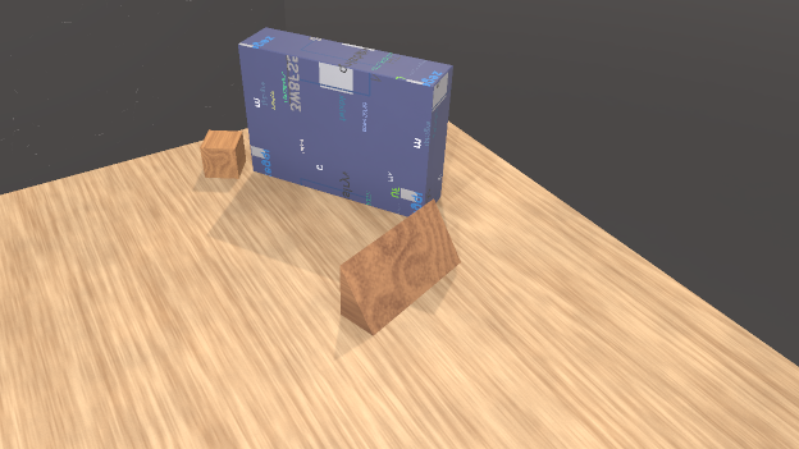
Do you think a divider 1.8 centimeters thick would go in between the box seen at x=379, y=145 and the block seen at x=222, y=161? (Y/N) N.
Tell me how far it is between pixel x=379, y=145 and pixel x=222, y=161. 16.7 centimeters.
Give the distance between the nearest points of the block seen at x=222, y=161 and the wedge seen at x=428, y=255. 20.4 centimeters.
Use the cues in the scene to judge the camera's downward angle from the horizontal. 38°.
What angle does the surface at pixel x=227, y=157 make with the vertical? 0°.
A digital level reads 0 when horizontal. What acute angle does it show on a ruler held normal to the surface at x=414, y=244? 33°.
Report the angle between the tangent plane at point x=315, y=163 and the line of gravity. 0°.
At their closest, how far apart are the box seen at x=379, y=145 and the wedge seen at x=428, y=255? 3.3 centimeters.
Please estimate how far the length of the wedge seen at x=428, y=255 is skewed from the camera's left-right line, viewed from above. 51°.
